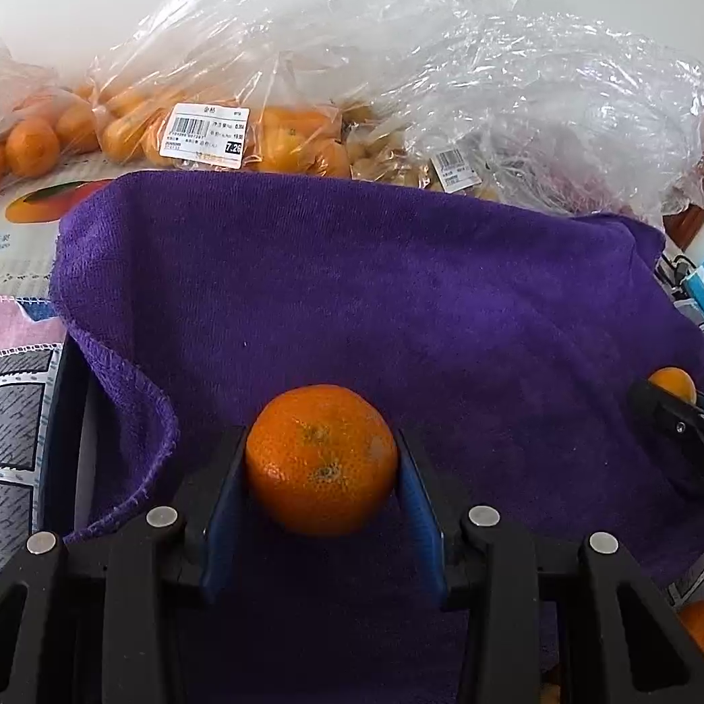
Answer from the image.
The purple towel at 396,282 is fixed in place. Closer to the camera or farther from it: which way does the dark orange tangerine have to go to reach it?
Farther.

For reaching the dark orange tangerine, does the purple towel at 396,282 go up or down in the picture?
Down.

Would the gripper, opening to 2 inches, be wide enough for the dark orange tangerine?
Yes.

